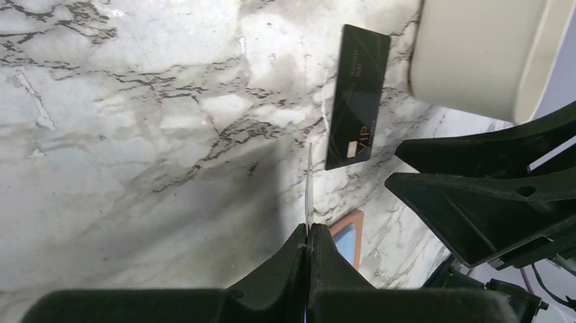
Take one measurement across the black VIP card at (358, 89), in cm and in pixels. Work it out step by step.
Physical size ~ 8.4 cm
Edges: (347, 164), (367, 31)
Size in the image = sqrt((367 - 347)**2 + (164 - 31)**2) = 134 px
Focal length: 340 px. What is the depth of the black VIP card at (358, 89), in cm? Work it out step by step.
Distance = focal length * physical size / size in the image = 340 * 8.4 / 134 = 21.3 cm
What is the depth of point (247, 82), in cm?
14.6
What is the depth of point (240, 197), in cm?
16.5
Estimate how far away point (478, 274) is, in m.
0.567
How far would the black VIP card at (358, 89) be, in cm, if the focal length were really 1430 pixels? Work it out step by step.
Distance = focal length * physical size / size in the image = 1430 * 8.4 / 134 = 89.6 cm
